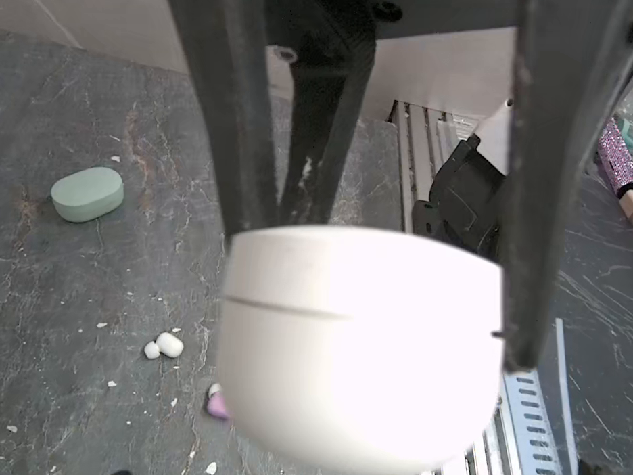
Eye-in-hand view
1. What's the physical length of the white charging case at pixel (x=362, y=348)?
3.7 cm
